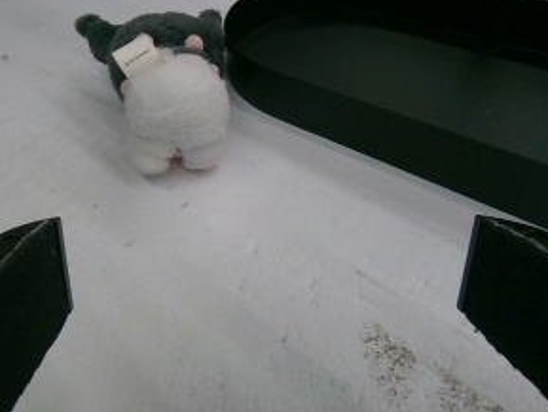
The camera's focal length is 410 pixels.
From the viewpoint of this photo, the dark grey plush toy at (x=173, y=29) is 21 centimeters away.
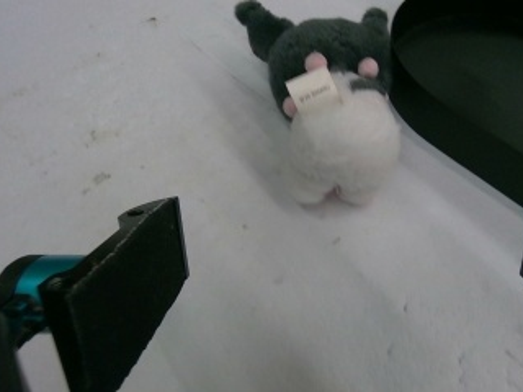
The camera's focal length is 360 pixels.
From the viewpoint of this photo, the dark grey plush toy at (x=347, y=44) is 17 centimeters away.
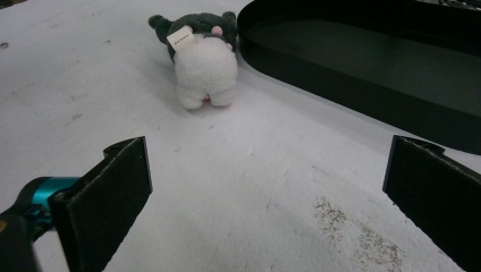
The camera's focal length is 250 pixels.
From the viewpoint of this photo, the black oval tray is 25 centimeters away.
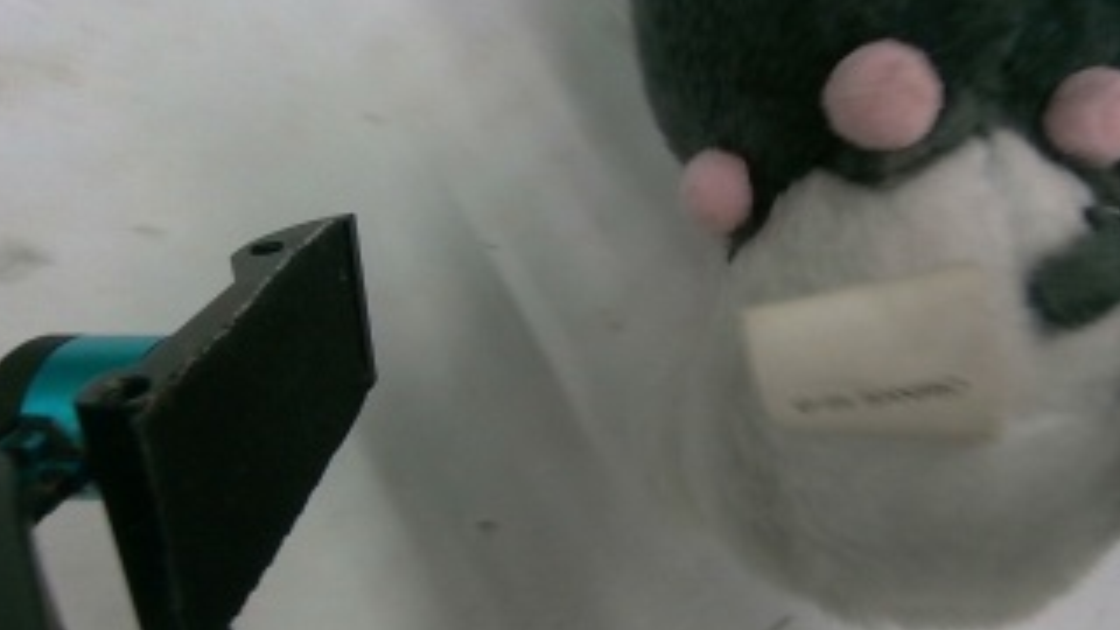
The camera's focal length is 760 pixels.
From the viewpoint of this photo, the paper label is 6 centimeters away.
